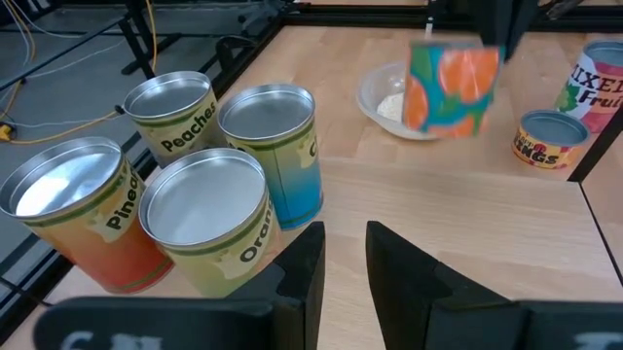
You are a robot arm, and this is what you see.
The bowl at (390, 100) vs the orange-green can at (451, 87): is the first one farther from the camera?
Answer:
yep
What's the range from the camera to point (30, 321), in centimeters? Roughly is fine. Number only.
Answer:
25
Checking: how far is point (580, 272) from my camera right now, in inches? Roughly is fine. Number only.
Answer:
9
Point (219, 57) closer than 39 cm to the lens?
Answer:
nope
